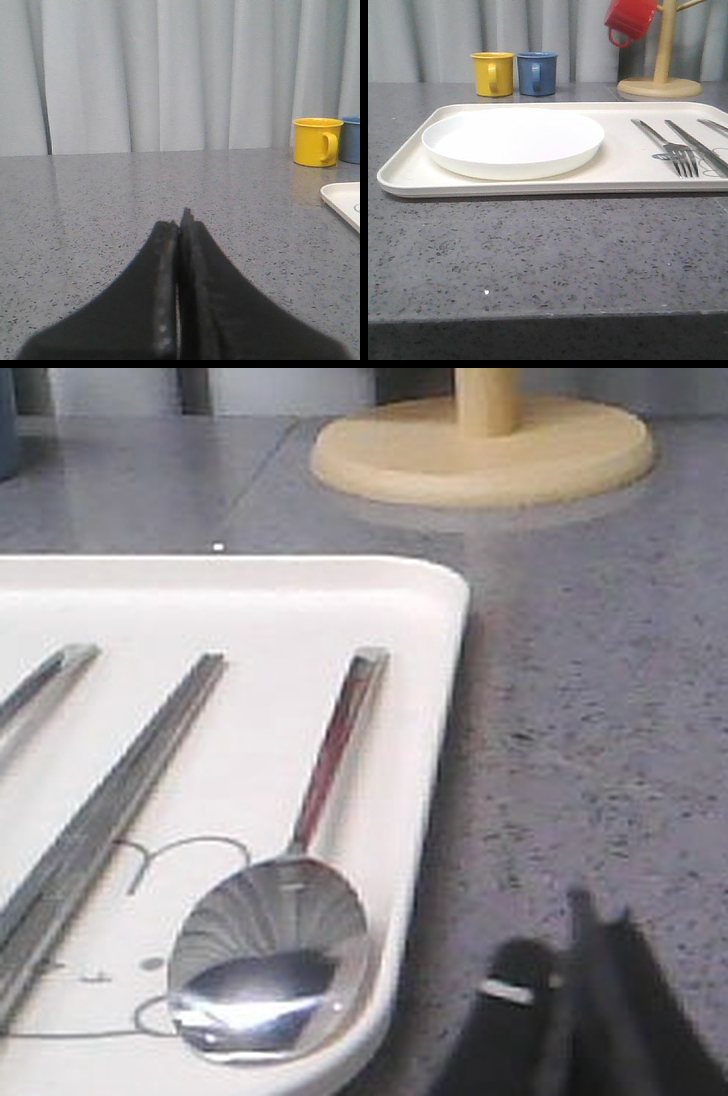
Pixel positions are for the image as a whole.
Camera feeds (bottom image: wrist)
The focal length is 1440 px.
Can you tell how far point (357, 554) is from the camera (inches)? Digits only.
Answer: 20.2
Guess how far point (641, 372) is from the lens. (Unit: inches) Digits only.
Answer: 27.1
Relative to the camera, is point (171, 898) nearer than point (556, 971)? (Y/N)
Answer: N.
